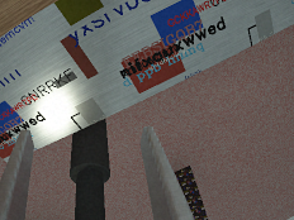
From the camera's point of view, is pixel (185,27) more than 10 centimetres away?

yes

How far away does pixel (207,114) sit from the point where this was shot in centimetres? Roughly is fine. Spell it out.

one hundred thirty-nine centimetres

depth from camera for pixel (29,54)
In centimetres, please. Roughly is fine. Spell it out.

thirty-one centimetres

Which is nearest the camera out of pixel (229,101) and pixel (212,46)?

pixel (212,46)

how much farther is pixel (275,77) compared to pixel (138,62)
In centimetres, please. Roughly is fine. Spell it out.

ninety-seven centimetres

